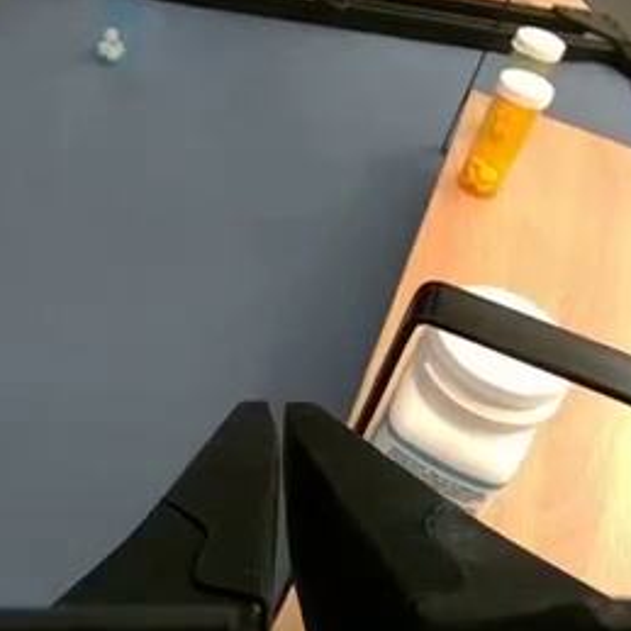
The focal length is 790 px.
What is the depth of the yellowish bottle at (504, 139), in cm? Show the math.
Physical size ~ 6.3 cm
Opposite edges: (482, 195), (531, 73)
Apparent size = sqrt((531 - 482)**2 + (195 - 73)**2) = 131 px
Distance = focal length * physical size / apparent size = 790 * 6.3 / 131 = 38.0 cm
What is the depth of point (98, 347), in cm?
35.1
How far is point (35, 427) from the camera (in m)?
0.315
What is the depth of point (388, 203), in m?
0.470
